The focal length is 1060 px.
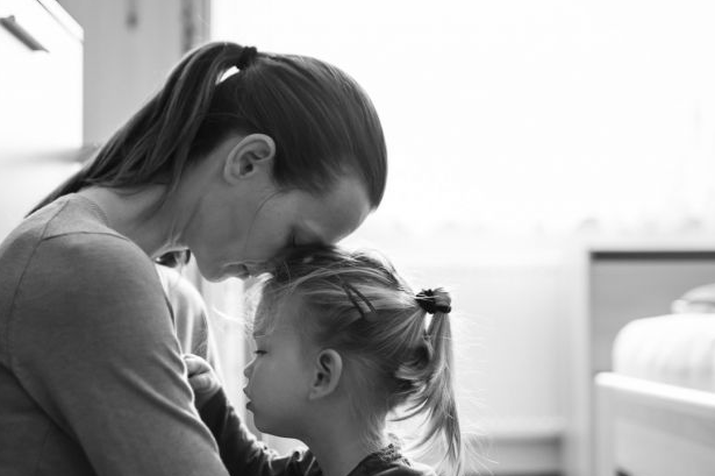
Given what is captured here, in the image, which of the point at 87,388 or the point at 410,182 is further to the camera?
the point at 410,182

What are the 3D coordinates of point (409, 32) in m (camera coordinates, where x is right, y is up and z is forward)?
(0.16, 0.63, 3.24)

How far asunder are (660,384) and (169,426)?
3.78ft

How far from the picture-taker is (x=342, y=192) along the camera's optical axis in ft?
3.18

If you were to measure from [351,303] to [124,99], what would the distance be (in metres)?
1.71

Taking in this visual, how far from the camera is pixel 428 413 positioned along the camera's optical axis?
1.08 m

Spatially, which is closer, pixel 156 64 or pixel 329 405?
pixel 329 405

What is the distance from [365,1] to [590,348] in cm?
124

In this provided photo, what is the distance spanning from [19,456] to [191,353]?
0.42m

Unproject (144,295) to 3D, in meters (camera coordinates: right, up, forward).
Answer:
(-0.16, -0.04, 0.78)

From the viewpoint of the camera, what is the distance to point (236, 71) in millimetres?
989

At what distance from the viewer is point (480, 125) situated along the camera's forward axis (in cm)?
321

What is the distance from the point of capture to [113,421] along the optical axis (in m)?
0.74

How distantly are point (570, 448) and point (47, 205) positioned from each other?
2.39 metres

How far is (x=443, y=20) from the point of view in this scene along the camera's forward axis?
3.25 meters

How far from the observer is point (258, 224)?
3.17ft

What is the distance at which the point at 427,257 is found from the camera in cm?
324

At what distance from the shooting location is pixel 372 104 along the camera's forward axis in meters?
1.01

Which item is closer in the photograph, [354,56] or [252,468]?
[252,468]

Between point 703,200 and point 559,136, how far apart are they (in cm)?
47

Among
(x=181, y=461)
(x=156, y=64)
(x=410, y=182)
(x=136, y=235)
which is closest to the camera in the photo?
(x=181, y=461)

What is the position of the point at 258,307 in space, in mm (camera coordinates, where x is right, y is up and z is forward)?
(-99, -70, 1054)

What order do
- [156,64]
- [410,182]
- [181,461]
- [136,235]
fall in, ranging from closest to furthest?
1. [181,461]
2. [136,235]
3. [156,64]
4. [410,182]
